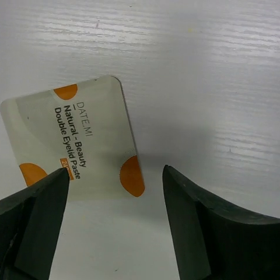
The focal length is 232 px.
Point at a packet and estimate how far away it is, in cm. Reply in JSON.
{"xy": [76, 136], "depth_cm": 18.6}
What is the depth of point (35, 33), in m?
0.166
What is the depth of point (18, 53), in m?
0.174
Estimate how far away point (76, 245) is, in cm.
22.8
